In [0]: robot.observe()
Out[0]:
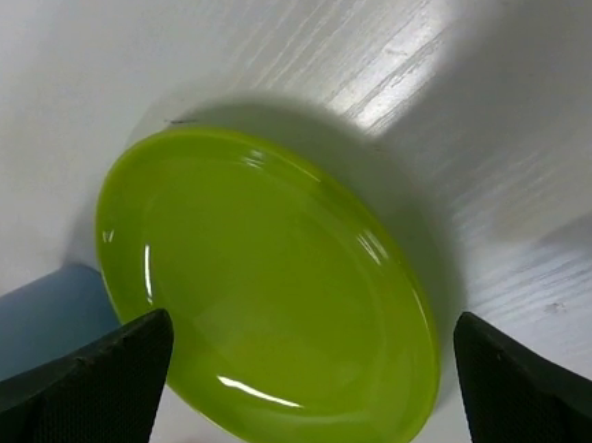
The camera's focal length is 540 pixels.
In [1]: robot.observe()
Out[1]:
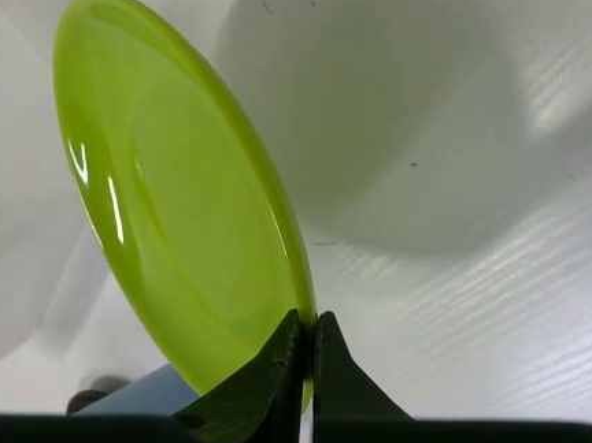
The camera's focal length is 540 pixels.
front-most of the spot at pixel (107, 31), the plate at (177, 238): the spot at pixel (107, 31)
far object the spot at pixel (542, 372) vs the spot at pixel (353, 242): the spot at pixel (353, 242)
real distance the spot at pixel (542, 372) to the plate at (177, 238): 6.3 in
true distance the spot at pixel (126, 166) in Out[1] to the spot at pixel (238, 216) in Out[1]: 2.6 in
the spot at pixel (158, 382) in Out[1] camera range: 12.1 in
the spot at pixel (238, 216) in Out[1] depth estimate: 7.1 in
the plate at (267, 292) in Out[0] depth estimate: 8.2 in
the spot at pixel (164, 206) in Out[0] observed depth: 8.3 in
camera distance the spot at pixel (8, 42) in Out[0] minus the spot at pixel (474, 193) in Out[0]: 2.9 in
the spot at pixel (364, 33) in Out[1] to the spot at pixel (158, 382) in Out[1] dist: 8.6 in
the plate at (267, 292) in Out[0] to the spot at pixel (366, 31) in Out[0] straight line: 4.1 in
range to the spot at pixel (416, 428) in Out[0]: 7.4 in
